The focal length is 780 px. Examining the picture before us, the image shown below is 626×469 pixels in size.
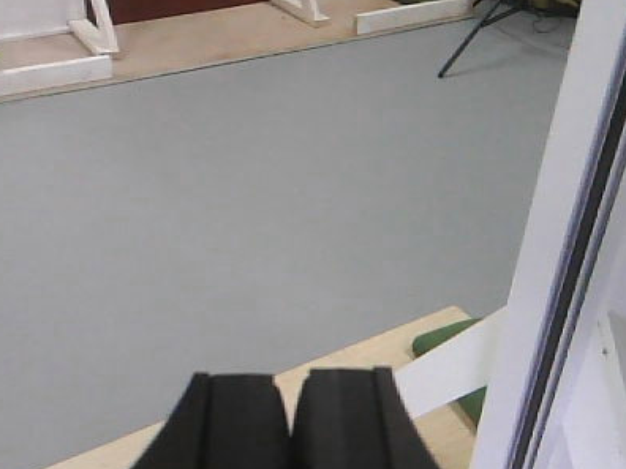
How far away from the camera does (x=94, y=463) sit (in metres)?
1.371

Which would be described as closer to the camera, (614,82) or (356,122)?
(614,82)

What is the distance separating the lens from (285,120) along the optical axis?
2583 mm

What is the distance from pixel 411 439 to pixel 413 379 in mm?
1101

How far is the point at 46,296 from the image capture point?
5.762ft

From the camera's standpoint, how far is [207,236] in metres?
1.993

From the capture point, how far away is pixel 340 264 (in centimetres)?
192.9

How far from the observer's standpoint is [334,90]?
9.189ft

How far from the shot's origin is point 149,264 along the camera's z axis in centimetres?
188.2

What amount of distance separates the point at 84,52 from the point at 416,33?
1.378 meters

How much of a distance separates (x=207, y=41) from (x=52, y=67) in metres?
0.690

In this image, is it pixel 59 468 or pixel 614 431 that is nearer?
pixel 614 431

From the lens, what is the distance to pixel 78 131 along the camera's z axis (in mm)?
2453

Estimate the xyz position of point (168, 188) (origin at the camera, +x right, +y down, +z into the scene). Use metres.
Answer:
(-0.407, -0.129, 2.183)

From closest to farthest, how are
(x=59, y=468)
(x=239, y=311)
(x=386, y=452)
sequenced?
1. (x=386, y=452)
2. (x=59, y=468)
3. (x=239, y=311)

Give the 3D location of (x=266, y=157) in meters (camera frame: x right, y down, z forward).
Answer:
(-0.141, -0.235, 2.364)

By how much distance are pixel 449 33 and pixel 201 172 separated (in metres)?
1.567

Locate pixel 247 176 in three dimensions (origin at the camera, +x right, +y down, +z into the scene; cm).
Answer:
(-19.1, -17.0, 226.5)

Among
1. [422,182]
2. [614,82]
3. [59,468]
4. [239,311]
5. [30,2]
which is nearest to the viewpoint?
[614,82]

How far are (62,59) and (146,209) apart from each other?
108.6 centimetres

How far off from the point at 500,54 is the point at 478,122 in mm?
682

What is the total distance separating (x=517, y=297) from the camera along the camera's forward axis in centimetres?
83.6
